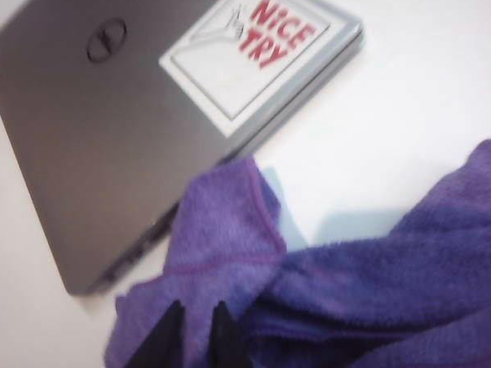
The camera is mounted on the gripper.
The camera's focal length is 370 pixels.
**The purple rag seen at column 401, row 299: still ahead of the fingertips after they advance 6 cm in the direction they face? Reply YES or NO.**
NO.

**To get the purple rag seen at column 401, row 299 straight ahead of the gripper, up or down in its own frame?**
down

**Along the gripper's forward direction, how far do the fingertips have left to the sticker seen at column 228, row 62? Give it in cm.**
16.8

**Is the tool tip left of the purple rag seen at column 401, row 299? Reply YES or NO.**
YES.

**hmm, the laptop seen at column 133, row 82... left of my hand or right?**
left

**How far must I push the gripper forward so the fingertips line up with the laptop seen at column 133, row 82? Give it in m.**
0.192

